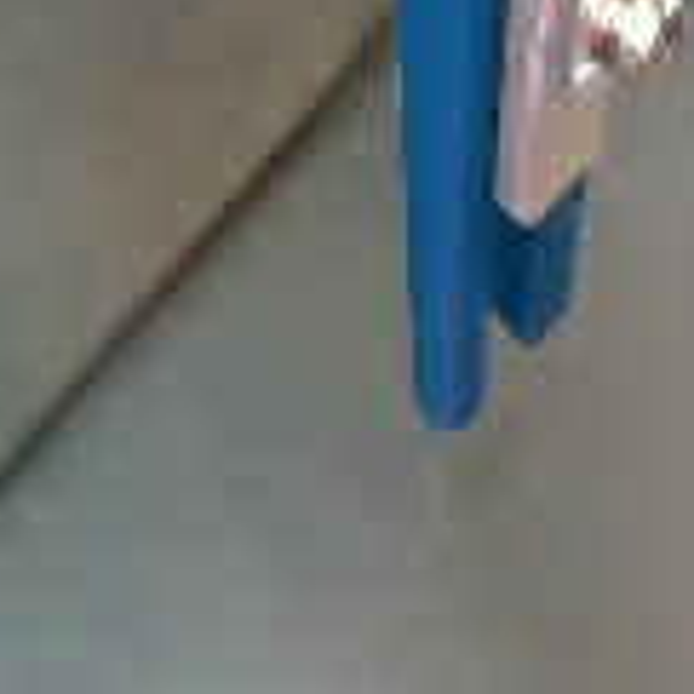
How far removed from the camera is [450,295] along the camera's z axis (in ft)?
0.529

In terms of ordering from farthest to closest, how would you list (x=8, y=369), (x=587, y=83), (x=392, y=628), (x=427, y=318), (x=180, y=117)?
(x=180, y=117)
(x=8, y=369)
(x=392, y=628)
(x=427, y=318)
(x=587, y=83)

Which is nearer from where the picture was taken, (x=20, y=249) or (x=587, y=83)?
(x=587, y=83)

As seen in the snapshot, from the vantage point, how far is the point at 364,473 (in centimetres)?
23.5

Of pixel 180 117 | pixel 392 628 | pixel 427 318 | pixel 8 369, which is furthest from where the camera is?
pixel 180 117

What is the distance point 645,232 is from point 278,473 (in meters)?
0.117

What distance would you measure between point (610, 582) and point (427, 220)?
9.9 centimetres

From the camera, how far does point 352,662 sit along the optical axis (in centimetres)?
21.4

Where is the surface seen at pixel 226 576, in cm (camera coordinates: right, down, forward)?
(-2.9, 4.2, 22.8)

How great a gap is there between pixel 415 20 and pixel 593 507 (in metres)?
0.128

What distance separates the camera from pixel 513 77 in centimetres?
12.4

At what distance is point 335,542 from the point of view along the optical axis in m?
0.228

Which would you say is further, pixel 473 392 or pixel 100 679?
pixel 100 679

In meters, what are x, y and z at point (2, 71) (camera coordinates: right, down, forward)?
(-0.089, -0.054, 0.240)

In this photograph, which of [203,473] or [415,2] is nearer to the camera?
[415,2]

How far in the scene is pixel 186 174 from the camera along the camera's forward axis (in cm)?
26.5

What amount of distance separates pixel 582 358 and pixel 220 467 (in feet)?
0.325

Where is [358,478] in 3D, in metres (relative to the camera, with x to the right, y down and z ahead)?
(0.003, 0.025, 0.235)

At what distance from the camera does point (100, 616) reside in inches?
8.98

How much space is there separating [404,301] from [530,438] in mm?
49

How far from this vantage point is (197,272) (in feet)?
0.891

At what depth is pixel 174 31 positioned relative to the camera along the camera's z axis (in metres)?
0.263

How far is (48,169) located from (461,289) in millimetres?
135
